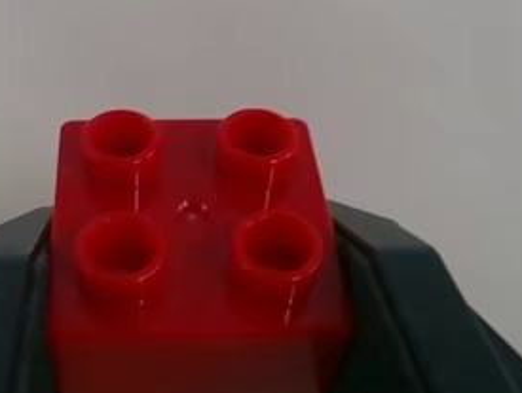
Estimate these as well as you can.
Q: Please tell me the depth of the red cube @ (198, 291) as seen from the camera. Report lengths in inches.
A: roughly 3.0 inches
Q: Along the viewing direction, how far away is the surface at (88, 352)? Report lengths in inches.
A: roughly 2.9 inches
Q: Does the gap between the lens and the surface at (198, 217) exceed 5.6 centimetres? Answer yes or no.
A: yes
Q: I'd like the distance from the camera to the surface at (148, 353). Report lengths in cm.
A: roughly 7.3 centimetres
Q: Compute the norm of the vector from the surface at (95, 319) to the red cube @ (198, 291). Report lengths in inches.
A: roughly 0.4 inches
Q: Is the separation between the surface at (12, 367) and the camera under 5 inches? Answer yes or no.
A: yes
